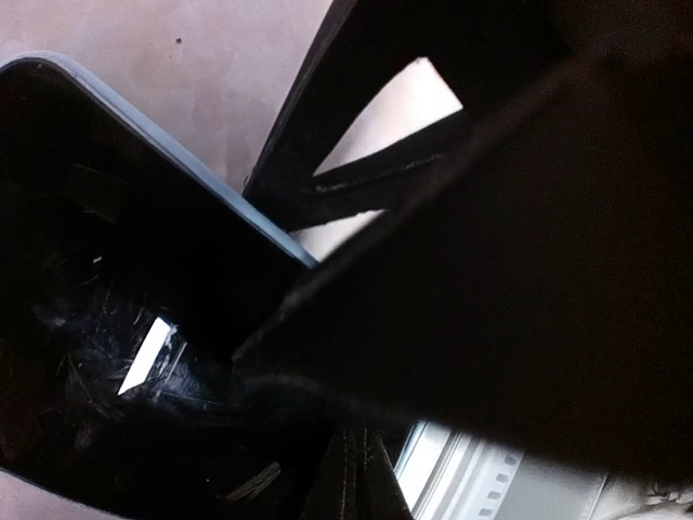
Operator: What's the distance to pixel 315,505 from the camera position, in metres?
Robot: roughly 0.063 metres
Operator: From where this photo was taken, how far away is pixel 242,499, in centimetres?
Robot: roughly 8.8 centimetres
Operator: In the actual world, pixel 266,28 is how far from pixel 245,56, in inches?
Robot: roughly 0.5 inches
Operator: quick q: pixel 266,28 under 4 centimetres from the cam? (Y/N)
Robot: N
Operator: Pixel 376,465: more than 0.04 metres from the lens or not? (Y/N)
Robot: Y
